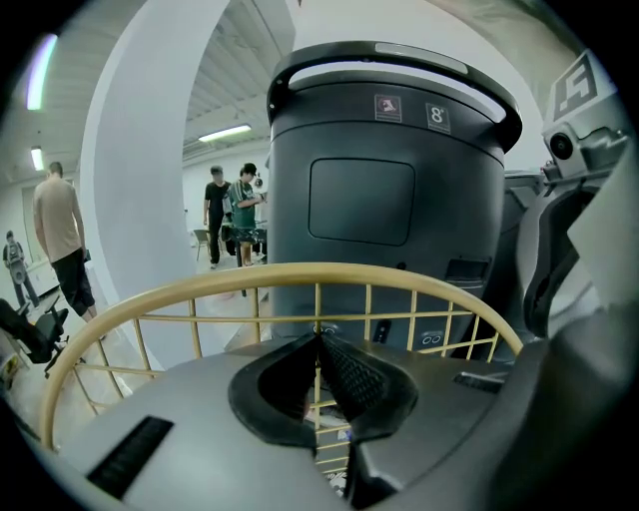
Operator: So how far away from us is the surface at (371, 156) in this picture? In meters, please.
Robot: Roughly 0.197 m from the viewpoint.
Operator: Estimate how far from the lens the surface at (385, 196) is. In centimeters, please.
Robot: Looks like 21.0 cm.
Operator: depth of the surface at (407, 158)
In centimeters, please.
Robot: Around 18.6 cm.
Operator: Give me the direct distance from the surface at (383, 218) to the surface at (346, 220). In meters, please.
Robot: Just about 0.058 m.
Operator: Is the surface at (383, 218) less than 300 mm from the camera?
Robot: Yes.
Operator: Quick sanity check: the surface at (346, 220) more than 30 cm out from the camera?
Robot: No.
